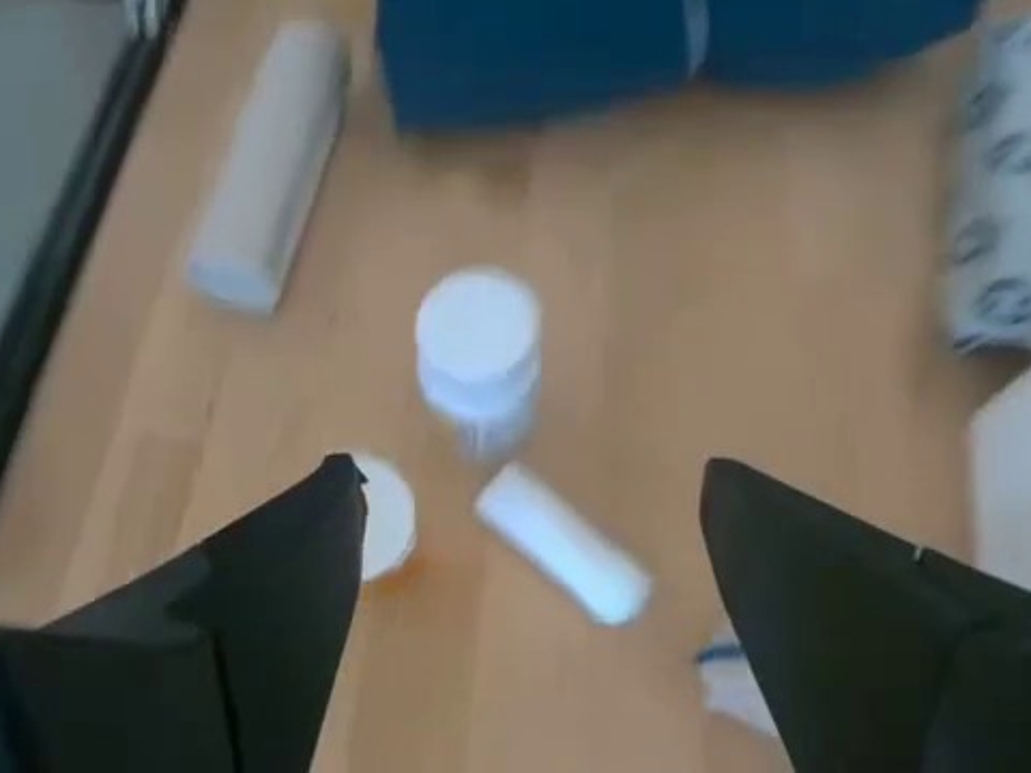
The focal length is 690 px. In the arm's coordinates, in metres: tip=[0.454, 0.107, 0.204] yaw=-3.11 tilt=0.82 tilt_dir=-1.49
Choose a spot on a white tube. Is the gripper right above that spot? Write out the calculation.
White tube: pixel (563, 544)
Going straight down, the gripper lands at: (519, 642)
Error right in the image ~ 0.018 m
Error up in the image ~ 0.037 m
Image right, in the arm's axes = (cos(yaw), sin(yaw)) = (cos(-3.11), sin(-3.11)) = (-1.000, -0.032)
Image up, in the arm's axes = (-sin(yaw), cos(yaw)) = (0.032, -1.000)
Move = error right * image right + error up * image up = 0.018 * (-1.000, -0.032) + 0.037 * (0.032, -1.000) = (-0.017, -0.038) m
New position = tip + move = (0.454, 0.107) + (-0.017, -0.038) = (0.437, 0.069) m
Distance to move = sqrt((-0.017)**2 + (-0.038)**2) = 0.042 m
Lined up (within 0.02 m)? 0.042 >= 0.02, so no
